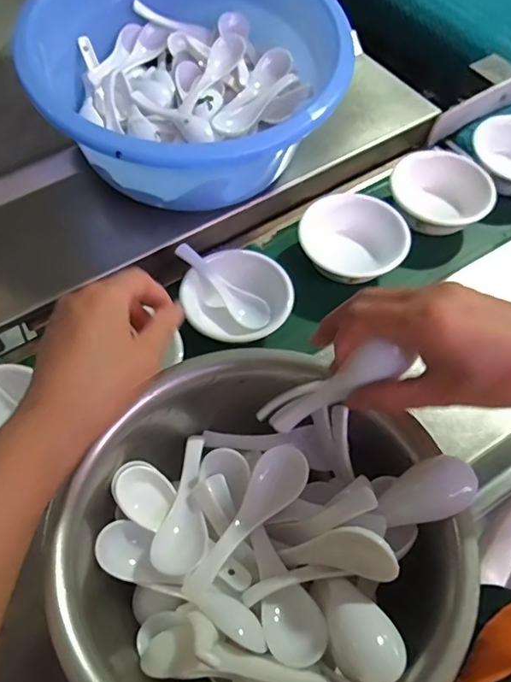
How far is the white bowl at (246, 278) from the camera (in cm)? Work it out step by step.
Opposite edges: (179, 295), (294, 295)
Actual size ≈ 12.1 cm
Size in the image = 294 - 179 = 115 px
Focal length ≈ 480 px
Distance from the camera = focal length × actual size / size in the image = 480 × 12.1 / 115 = 50.5 cm
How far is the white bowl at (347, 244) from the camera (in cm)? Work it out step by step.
Opposite edges: (298, 238), (411, 238)
Actual size ≈ 12.5 cm
Size in the image = 411 - 298 = 113 px
Distance from the camera = focal length × actual size / size in the image = 480 × 12.5 / 113 = 53.1 cm
